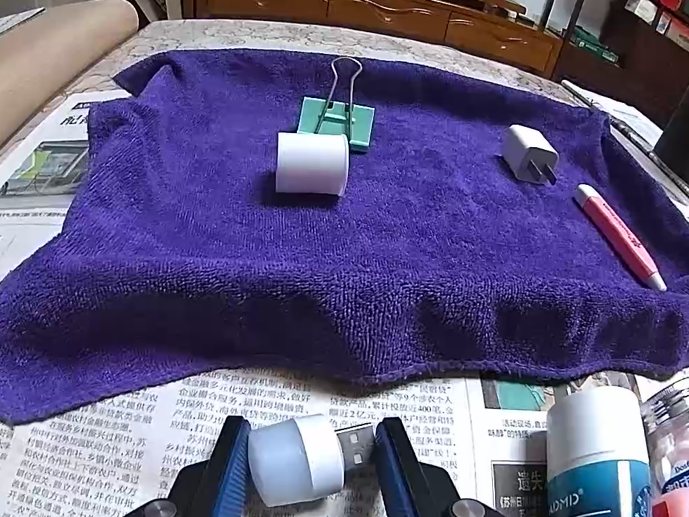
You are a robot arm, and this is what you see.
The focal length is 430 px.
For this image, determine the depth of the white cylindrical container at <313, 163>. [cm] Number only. 17.6
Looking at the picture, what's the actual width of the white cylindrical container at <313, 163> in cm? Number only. 3.0
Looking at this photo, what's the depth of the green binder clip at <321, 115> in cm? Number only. 22.0
